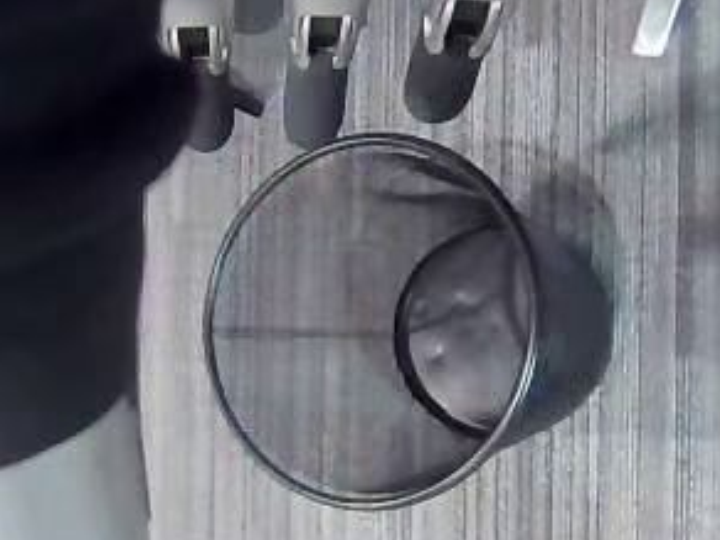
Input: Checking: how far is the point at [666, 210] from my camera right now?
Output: About 62.9 centimeters
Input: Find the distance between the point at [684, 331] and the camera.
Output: About 61.3 centimeters
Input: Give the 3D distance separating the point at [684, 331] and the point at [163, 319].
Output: About 51.1 centimeters
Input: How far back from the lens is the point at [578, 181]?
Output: About 65.8 centimeters
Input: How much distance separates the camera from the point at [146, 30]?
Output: About 5.9 centimeters
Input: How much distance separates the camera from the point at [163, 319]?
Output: About 83.8 centimeters
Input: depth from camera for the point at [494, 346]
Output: About 66.9 centimeters
